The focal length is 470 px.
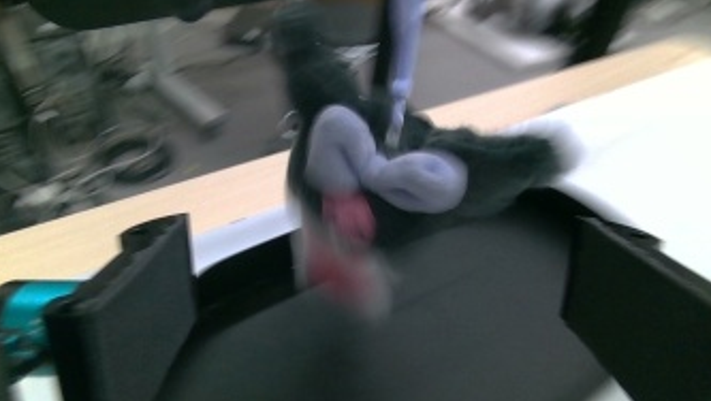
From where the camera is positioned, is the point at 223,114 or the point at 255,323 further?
the point at 223,114

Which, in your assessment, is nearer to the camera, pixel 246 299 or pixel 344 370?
pixel 344 370

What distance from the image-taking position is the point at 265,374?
8.98 inches

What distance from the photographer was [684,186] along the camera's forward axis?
38.1 centimetres

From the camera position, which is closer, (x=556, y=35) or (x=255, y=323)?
(x=255, y=323)

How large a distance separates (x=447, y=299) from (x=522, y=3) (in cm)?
229.0

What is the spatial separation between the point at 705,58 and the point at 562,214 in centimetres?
49.4

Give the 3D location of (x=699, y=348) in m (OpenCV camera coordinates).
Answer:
(0.048, 0.021, 0.066)

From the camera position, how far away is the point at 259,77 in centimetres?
192.5

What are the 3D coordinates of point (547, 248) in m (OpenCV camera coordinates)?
(0.128, 0.032, 0.314)

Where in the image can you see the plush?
(383, 188)

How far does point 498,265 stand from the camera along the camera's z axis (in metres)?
0.299

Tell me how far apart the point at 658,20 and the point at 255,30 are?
7.367 feet

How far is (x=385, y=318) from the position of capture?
0.856ft

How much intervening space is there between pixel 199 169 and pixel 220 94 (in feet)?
1.575

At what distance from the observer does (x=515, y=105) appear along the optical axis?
1.651 feet

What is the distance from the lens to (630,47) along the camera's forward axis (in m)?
2.383

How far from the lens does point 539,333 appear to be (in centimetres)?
26.2
